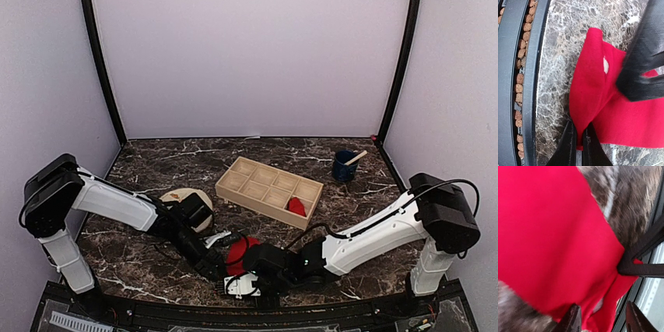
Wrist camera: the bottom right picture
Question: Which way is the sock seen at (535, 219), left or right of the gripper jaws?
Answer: Left

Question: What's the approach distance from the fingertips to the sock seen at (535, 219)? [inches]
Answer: 0.3 inches

